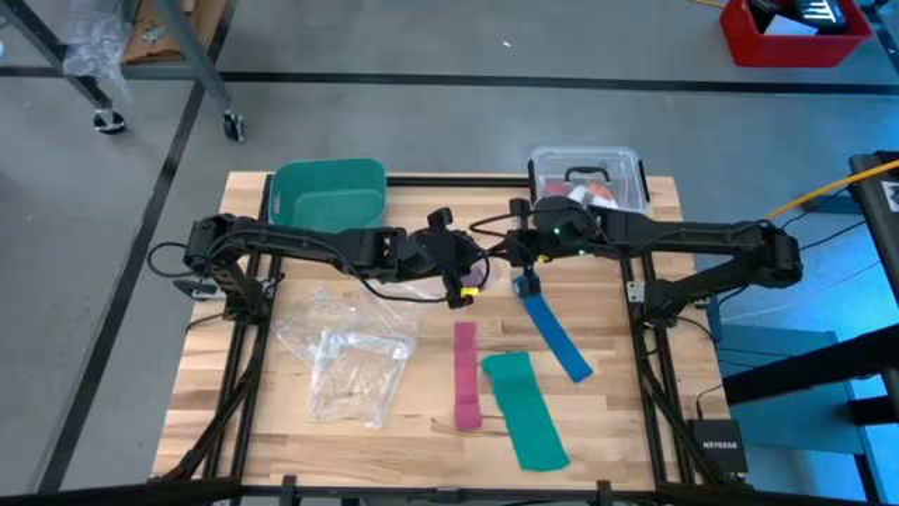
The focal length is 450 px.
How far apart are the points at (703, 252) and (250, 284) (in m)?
0.83
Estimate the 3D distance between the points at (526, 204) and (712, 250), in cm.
31.3
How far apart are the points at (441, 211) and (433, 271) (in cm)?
11.7
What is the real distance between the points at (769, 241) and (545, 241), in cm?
34.8
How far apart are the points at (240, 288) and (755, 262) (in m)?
0.88
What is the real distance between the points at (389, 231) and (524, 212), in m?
0.26
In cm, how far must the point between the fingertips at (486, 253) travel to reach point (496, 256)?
3.1
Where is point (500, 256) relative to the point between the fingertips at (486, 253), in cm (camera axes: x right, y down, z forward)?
2.4, 0.5, -3.2
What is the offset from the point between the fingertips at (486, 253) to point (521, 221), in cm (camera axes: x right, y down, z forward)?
6.1, -6.0, -4.9
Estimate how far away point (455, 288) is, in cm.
79.0
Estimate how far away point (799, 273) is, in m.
0.68
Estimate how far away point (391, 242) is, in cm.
71.2
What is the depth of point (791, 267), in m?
0.68
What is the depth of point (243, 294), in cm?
87.6
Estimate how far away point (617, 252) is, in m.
0.72
